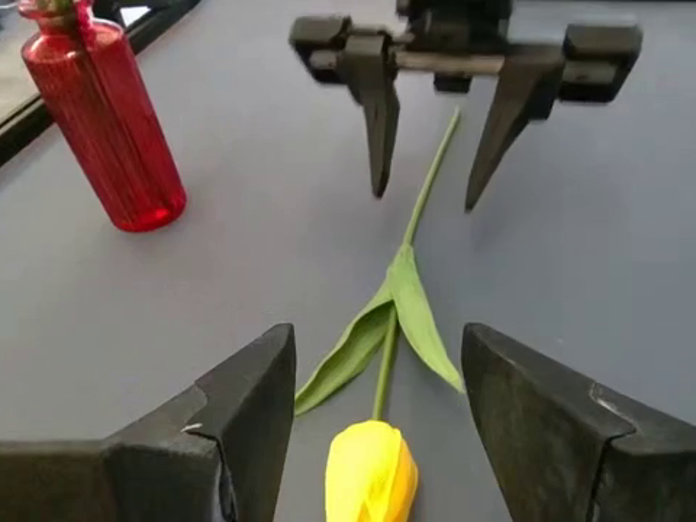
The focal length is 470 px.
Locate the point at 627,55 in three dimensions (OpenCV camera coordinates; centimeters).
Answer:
(13.4, -9.9, 22.9)

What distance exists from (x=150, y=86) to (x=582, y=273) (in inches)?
16.05

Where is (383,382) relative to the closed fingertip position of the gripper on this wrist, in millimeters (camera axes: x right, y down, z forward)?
(9, 37, 111)

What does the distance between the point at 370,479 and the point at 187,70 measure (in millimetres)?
435

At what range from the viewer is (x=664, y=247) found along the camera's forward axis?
0.273 meters

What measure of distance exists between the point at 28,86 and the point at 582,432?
2859 mm

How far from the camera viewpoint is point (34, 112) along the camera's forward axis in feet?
1.297

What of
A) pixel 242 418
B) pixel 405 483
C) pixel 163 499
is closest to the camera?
pixel 163 499

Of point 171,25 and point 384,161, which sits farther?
point 171,25

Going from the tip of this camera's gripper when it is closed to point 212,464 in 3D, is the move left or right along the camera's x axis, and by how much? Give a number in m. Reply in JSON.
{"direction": "left", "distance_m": 0.023}

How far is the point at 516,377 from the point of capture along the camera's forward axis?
3.14 inches

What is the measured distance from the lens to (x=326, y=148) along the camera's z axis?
35.9cm

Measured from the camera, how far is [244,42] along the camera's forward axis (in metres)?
0.502

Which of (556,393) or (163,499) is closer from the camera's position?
(163,499)

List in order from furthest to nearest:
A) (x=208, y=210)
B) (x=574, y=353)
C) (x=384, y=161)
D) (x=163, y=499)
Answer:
(x=208, y=210) > (x=384, y=161) > (x=574, y=353) > (x=163, y=499)

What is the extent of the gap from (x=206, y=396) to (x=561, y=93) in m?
0.256

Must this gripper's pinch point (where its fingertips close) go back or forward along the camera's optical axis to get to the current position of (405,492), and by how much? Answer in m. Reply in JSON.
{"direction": "forward", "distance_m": 0.063}

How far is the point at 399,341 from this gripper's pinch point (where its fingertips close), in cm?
13.0

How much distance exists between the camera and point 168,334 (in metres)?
0.247

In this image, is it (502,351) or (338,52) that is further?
(338,52)

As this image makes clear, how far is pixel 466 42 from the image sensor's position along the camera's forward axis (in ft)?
0.822

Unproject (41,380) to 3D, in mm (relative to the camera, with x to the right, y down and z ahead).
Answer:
(-154, 60, 229)

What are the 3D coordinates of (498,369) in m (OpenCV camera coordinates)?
(0.027, 0.020, 0.087)

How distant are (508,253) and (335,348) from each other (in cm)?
11.9

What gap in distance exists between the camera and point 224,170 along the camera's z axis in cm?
34.6

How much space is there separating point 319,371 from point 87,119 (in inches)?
7.22

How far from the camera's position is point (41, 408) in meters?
0.219
